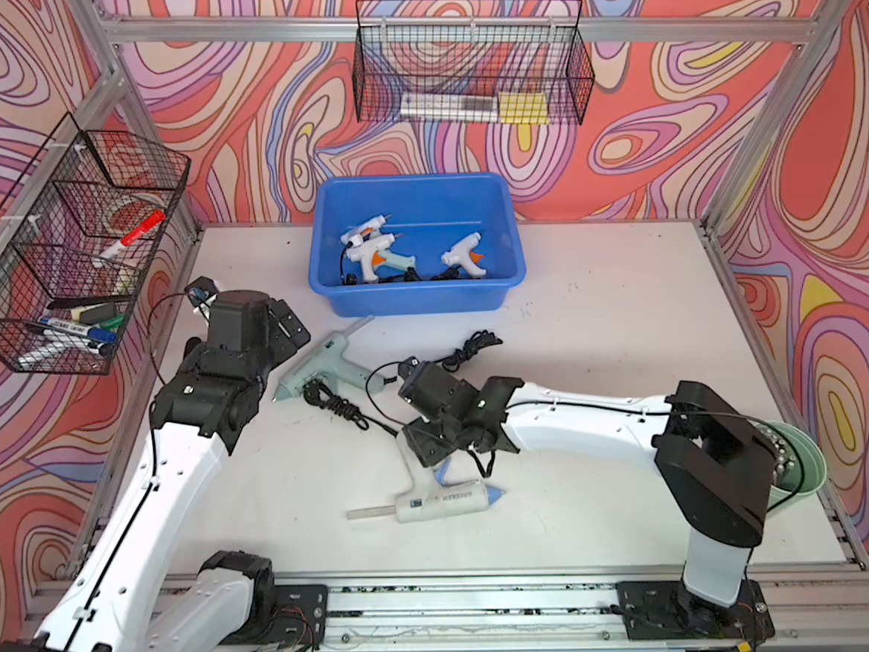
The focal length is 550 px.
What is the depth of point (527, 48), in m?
0.966
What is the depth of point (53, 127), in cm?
76.8
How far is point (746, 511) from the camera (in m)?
0.468
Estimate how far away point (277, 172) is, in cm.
116.3
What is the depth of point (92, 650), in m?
0.382
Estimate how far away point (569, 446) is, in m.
0.560
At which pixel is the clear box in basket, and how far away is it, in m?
(414, 108), 0.838 m
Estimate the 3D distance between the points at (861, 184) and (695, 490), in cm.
66.8
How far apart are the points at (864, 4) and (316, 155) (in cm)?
96.7
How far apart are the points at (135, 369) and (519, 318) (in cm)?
74.4
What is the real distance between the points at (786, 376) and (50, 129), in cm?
129.6
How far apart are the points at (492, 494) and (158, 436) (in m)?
0.515
